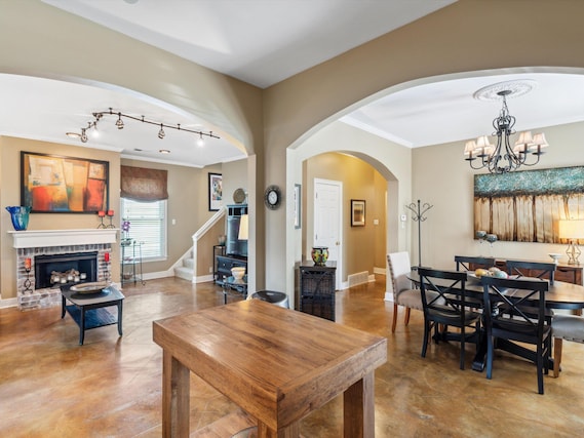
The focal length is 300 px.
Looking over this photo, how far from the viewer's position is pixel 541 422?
2217mm

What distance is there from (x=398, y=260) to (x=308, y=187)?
2017 millimetres

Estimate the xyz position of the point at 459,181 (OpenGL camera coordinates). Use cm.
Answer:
(286, 65, -530)

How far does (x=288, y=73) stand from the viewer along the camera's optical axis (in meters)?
3.07

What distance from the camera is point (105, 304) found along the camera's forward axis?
3480 mm

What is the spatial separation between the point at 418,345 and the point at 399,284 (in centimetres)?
73

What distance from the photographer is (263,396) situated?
91cm

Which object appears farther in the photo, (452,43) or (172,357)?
(452,43)

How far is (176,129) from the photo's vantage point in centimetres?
460

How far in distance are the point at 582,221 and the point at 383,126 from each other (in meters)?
2.86

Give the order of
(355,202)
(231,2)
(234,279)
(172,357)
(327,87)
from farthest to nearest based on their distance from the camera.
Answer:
1. (355,202)
2. (234,279)
3. (327,87)
4. (231,2)
5. (172,357)

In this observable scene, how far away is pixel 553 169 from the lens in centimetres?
447

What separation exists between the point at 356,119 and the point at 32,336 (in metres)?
5.04

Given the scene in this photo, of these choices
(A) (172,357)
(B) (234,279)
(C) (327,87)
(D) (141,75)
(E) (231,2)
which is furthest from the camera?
(B) (234,279)

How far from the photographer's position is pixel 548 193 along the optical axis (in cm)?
450

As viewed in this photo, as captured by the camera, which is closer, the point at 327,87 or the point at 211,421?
the point at 211,421

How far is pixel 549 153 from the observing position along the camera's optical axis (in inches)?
179

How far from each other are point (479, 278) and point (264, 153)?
270 cm

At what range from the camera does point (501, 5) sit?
193cm

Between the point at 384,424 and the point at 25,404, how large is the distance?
2739 millimetres

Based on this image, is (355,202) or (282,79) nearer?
(282,79)

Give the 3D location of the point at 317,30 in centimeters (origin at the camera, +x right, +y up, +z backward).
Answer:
(20, 147, -235)

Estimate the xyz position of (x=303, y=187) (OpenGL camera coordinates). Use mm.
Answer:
(191, 560, -5310)
